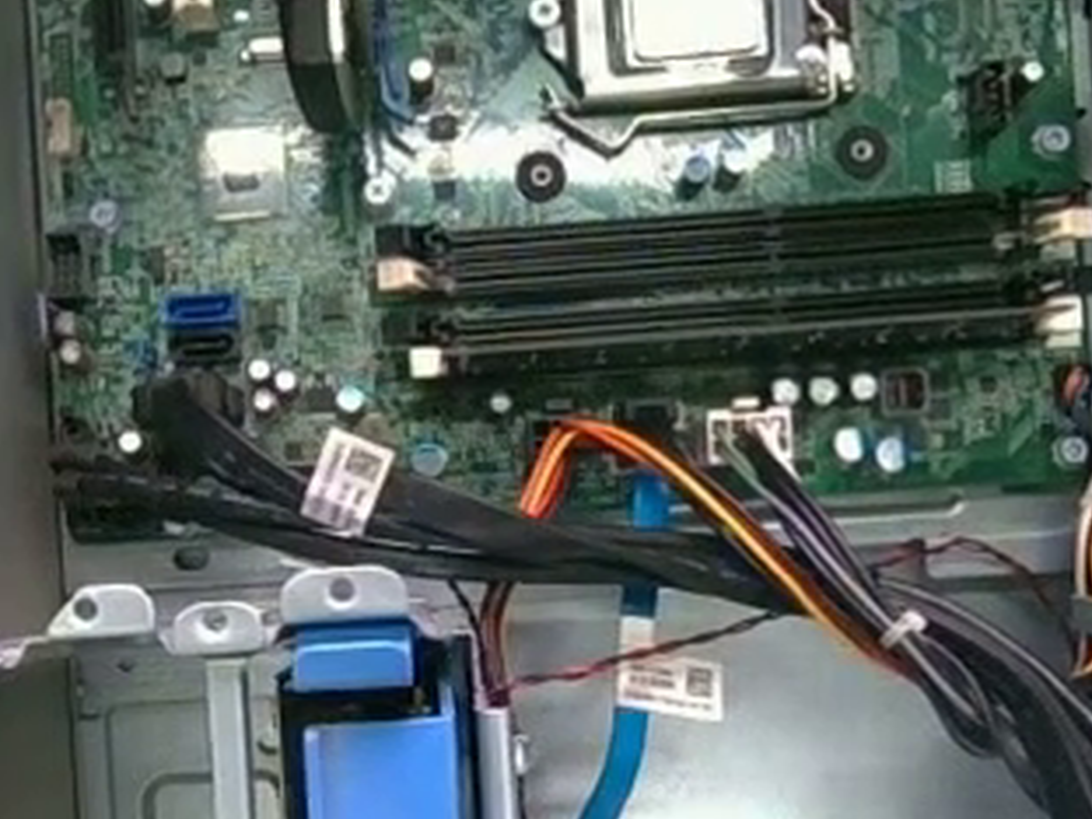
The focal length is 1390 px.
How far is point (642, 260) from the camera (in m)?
0.321
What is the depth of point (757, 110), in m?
0.326
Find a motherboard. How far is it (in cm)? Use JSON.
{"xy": [512, 82], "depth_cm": 33.1}
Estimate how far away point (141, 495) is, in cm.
28.9
